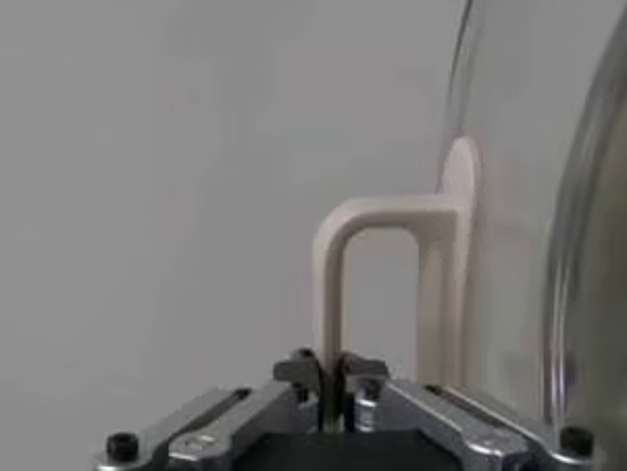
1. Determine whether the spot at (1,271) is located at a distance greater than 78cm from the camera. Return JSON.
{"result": false}
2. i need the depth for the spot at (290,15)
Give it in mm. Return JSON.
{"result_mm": 509}
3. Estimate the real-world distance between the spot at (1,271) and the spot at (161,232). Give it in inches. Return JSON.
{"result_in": 5.5}
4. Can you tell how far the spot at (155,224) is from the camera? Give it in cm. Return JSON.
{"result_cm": 54.3}
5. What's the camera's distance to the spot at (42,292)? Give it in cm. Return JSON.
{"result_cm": 55.7}
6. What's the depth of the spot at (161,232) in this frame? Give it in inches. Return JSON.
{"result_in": 21.4}
